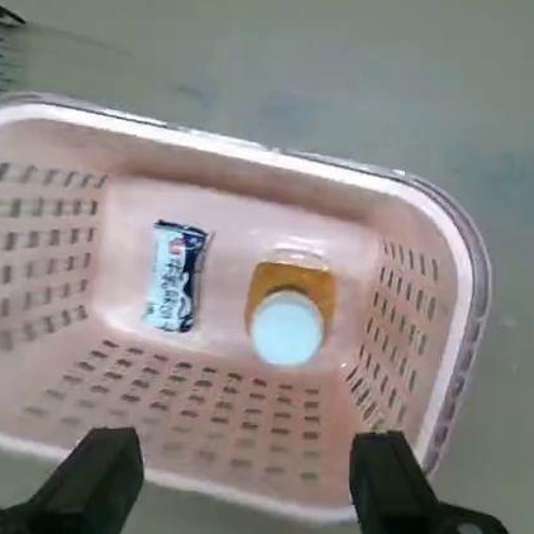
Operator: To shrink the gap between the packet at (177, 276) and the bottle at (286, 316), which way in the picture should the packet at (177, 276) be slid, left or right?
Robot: Right
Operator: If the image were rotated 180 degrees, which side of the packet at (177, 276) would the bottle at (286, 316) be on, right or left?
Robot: Left
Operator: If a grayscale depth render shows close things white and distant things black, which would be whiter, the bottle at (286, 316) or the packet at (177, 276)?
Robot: The bottle
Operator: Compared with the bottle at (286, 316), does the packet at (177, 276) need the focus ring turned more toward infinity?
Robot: Yes
